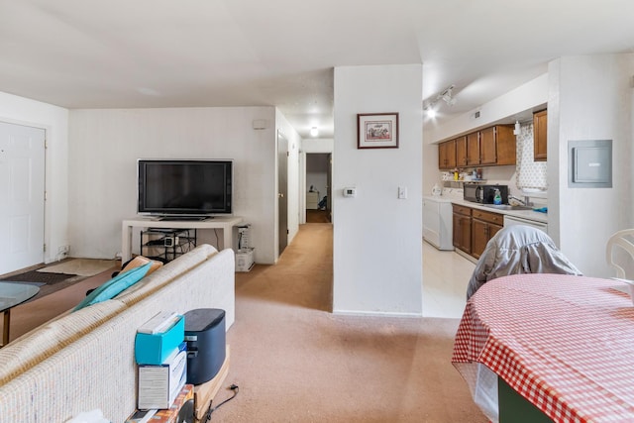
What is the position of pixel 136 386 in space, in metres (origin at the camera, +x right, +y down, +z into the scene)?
(-0.75, 0.73, 1.22)

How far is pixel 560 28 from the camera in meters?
2.16

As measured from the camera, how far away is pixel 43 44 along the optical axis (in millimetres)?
2393

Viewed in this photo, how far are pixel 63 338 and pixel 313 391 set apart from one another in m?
1.31

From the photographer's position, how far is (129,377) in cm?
118

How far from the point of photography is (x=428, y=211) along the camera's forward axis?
18.8ft

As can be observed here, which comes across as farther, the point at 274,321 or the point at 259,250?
the point at 259,250

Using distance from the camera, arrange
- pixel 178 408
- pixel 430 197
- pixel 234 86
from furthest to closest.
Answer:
pixel 430 197, pixel 234 86, pixel 178 408

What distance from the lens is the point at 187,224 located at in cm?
387

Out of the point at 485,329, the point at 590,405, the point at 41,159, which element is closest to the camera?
the point at 590,405

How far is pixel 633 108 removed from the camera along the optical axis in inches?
100

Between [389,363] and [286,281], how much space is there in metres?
1.89

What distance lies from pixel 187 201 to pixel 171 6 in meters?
2.78

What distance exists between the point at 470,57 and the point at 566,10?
776 mm

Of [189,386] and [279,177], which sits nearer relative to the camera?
[189,386]

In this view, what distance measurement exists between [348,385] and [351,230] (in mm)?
1369

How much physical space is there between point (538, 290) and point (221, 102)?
4.09m

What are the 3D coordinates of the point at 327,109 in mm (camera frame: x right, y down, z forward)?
(158, -1552, 4457)

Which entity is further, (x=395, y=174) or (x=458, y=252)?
(x=458, y=252)

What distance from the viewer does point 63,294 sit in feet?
10.3

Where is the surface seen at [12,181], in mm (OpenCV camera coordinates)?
(-4026, -393, 3873)

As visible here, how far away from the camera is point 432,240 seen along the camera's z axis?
5578mm

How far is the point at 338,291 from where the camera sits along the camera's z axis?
2.86 meters
